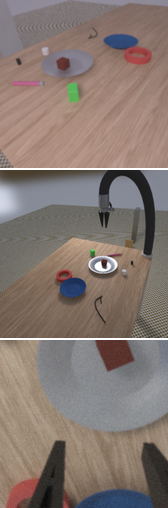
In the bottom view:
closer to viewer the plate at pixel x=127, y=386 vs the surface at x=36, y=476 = The plate at pixel x=127, y=386
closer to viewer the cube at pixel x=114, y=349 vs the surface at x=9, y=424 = The cube at pixel x=114, y=349
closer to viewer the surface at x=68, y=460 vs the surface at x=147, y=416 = The surface at x=147, y=416
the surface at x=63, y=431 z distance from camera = 18.0 inches
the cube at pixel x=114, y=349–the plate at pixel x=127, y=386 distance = 3.2 inches
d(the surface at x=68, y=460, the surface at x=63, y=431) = 2.3 inches
